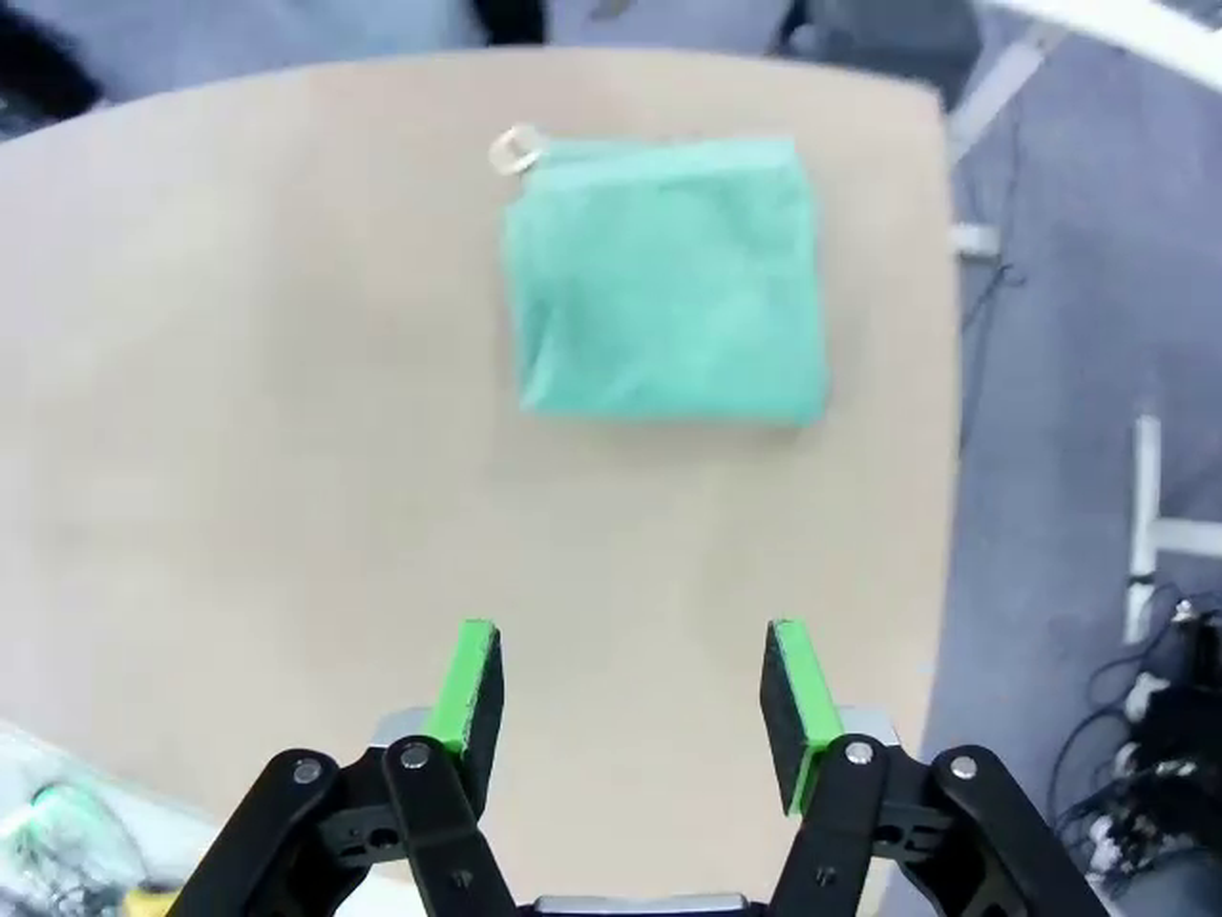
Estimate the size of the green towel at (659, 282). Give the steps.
Physical size ≈ 18.0 cm
Edges: (511, 284), (816, 281)
Size in the image = √((816 - 511)² + (284 - 281)²) = 305 px
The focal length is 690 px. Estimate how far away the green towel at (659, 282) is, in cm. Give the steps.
Distance from the camera = focal length · physical size / size in the image = 690 · 18.0 / 305 = 40.7 cm
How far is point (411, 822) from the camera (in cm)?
8.7
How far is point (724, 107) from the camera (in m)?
0.411
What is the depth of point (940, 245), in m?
0.398
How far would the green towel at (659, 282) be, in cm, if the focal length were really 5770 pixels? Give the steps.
Distance from the camera = focal length · physical size / size in the image = 5770 · 18.0 / 305 = 340.5 cm
